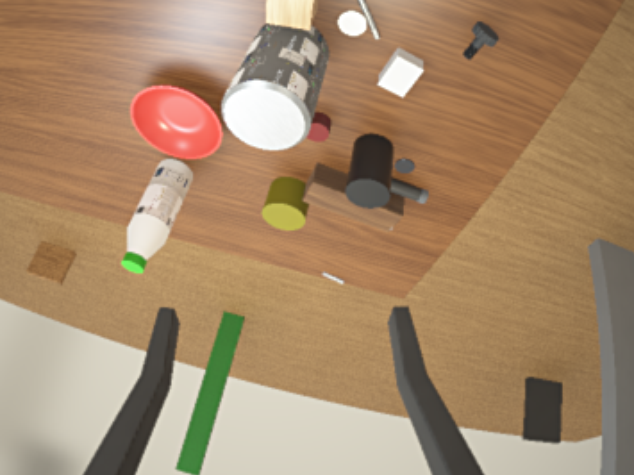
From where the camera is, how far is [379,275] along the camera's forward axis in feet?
2.391

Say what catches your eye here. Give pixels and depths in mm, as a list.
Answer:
- cylinder (370, 172): 443 mm
- bolt (483, 36): 327 mm
- can (277, 86): 312 mm
- cap (320, 127): 457 mm
- coin (352, 22): 363 mm

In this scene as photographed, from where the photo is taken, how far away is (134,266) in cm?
50.4

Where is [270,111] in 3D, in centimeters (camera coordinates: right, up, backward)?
(-3.5, 9.8, -33.1)

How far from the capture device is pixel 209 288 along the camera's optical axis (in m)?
2.741

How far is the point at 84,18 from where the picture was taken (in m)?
0.387

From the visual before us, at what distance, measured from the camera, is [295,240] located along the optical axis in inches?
27.00

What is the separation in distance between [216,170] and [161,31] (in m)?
0.218

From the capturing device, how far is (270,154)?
0.533 metres

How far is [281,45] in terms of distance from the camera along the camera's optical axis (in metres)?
0.339

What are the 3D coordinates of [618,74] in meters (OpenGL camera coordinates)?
(0.890, 0.472, -1.017)

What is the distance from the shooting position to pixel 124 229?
230.8 centimetres
